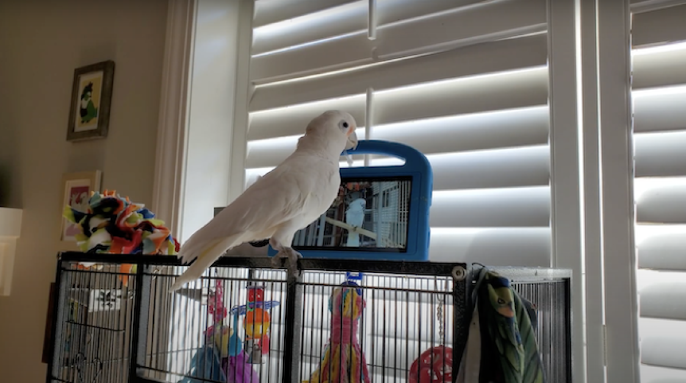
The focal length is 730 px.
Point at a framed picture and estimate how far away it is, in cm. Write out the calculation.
Pixel: (90, 101)
Opposite edges: (82, 139), (99, 62)
Apparent span = √((99 - 82)² + (139 - 62)²) = 79 px
True span ≈ 17.6 cm
Distance from the camera = focal length × true span / apparent span = 730 × 17.6 / 79 = 162.6 cm
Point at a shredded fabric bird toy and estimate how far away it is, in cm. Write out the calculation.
Pixel: (120, 228)
Opposite edges: (62, 211), (179, 246)
Apparent span = √((179 - 62)² + (246 - 211)²) = 122 px
True span ≈ 18.6 cm
Distance from the camera = focal length × true span / apparent span = 730 × 18.6 / 122 = 111.3 cm
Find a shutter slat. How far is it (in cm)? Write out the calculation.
Pixel: (448, 166)
Opposite edges: (246, 161), (548, 170)
Apparent span = √((548 - 246)² + (170 - 161)²) = 302 px
True span ≈ 47.6 cm
Distance from the camera = focal length × true span / apparent span = 730 × 47.6 / 302 = 115.1 cm
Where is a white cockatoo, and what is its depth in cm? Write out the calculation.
Pixel: (277, 198)
Opposite edges: (170, 289), (355, 127)
Apparent span = √((355 - 170)² + (289 - 127)²) = 246 px
True span ≈ 31.0 cm
Distance from the camera = focal length × true span / apparent span = 730 × 31.0 / 246 = 92.0 cm
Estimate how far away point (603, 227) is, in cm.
103.7
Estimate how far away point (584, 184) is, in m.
1.060
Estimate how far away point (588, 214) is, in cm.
105.0
